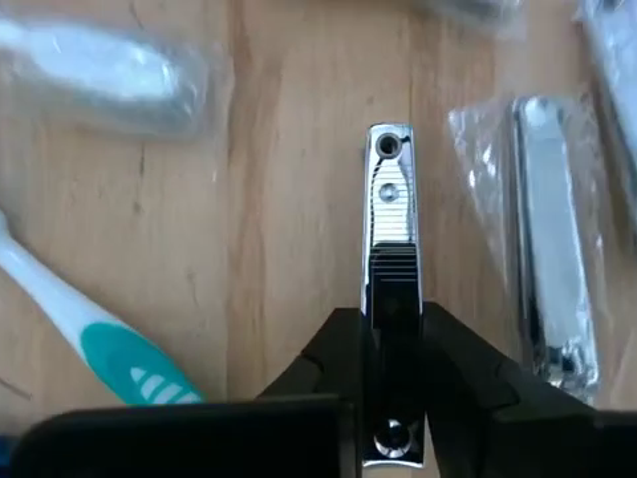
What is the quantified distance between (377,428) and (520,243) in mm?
57

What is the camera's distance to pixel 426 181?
11.2 cm

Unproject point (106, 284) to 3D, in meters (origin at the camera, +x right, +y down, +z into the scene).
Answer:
(-0.055, 0.012, 0.115)

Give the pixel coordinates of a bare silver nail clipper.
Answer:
(388,227)

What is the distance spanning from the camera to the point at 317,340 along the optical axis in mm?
83

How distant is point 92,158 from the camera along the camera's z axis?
11.5 cm

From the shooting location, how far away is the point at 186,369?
11.5 centimetres

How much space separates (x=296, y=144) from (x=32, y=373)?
90 mm

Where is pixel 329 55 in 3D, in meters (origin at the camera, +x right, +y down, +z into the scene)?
(0.003, -0.048, 0.113)

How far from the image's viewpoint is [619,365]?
0.110m

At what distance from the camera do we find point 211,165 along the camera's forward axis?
11.4 cm

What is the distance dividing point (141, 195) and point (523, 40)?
108mm

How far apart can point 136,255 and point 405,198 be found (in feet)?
0.231

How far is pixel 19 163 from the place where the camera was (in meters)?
0.116

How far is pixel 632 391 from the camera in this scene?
0.361 feet
